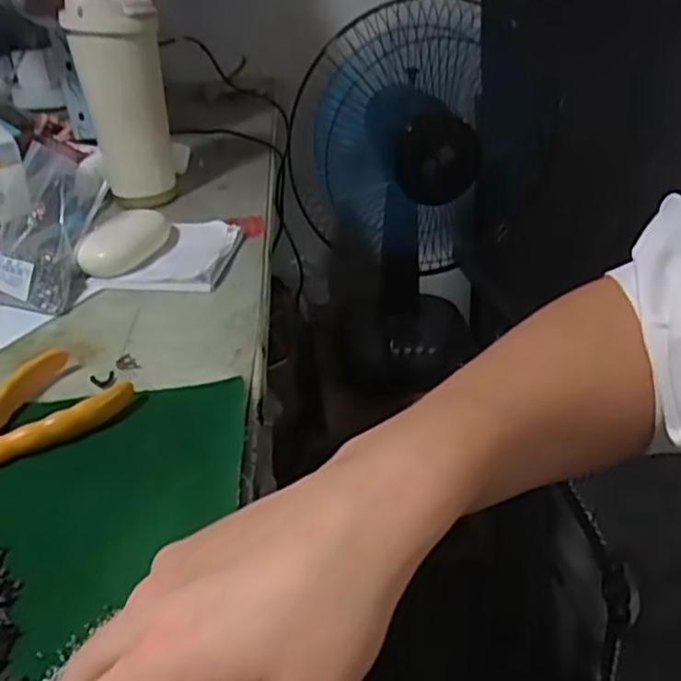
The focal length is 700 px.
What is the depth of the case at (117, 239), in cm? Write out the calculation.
Endpoints: (81, 269), (164, 215)
Physical size: about 8.4 cm
Apparent size = sqrt((164 - 81)^2 + (269 - 215)^2) = 99 px
Depth = focal length * physical size / apparent size = 700 * 8.4 / 99 = 59.4 cm
